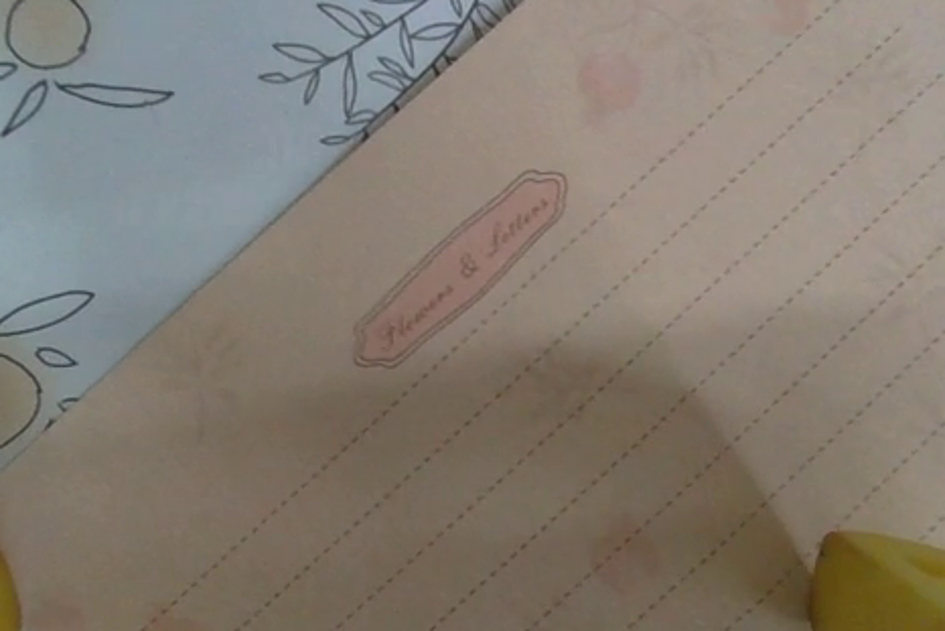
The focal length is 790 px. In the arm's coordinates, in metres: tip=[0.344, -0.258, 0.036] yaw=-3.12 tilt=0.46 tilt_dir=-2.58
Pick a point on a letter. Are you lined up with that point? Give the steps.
Letter: at (548, 414)
Going straight down, the gripper lands at: (364, 525)
Error right in the image ≈ 0.022 m
Error up in the image ≈ 0.015 m
Image right, in the arm's axes = (cos(yaw), sin(yaw)) = (cos(-3.12), sin(-3.12)) = (-1.000, -0.022)
Image up, in the arm's axes = (-sin(yaw), cos(yaw)) = (0.022, -1.000)
Move = error right × image right + error up × image up = 0.022 × (-1.000, -0.022) + 0.015 × (0.022, -1.000) = (-0.022, -0.015) m
New position = tip + move = (0.344, -0.258) + (-0.022, -0.015) = (0.322, -0.273) m
Length of the move = √((-0.022)² + (-0.015)²) = 0.027 m
Lined up (within 0.02 m)? 0.027 ≥ 0.02, so no
